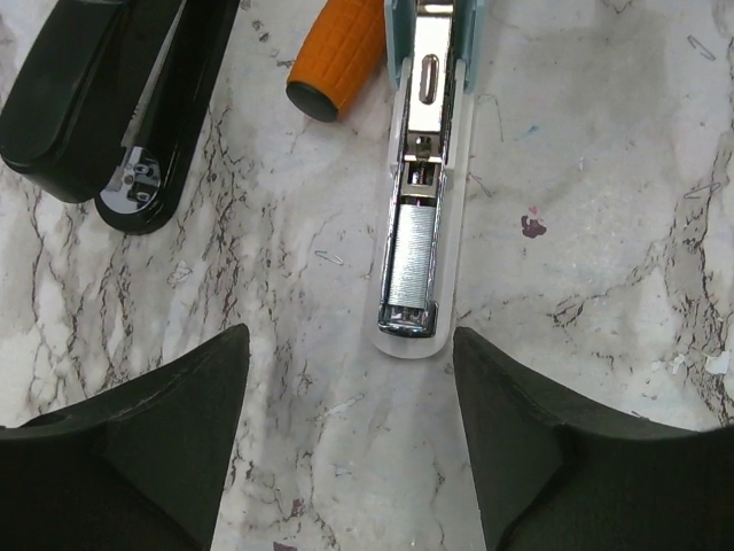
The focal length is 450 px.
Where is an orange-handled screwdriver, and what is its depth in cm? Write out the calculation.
Position in the image: (342, 48)
Edges: (308, 36), (372, 72)
Size in the image = √((372 - 308)² + (72 - 36)²) = 73 px
True size ≈ 2.6 cm
Depth = focal length × true size / size in the image = 450 × 2.6 / 73 = 16.0 cm
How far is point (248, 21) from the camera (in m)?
0.194
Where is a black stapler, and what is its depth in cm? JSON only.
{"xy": [103, 115], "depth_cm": 14.8}
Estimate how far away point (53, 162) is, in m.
0.138
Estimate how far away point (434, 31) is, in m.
0.132
